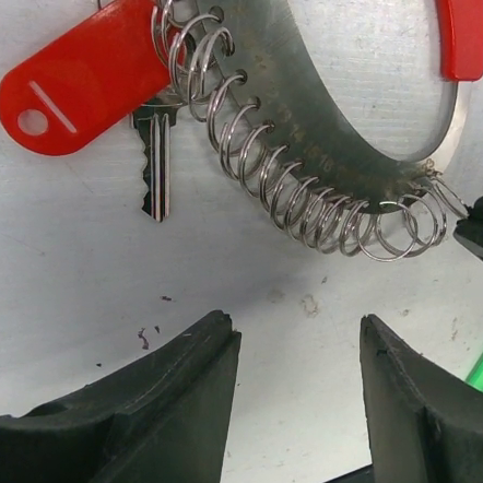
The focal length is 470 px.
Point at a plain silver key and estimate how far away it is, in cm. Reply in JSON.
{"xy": [155, 164], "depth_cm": 13.5}
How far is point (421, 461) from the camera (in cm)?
6.2
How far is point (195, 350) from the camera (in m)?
0.107
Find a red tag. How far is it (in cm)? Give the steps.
Pixel: (85, 77)
Edge pixels: (8, 134), (151, 38)
Span in the image = sqrt((151 - 8)**2 + (134 - 38)**2) = 172 px
Real span ~ 4.2 cm
Depth = focal length * real span / span in the image = 470 * 4.2 / 172 = 11.5 cm
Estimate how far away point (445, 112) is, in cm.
17.7
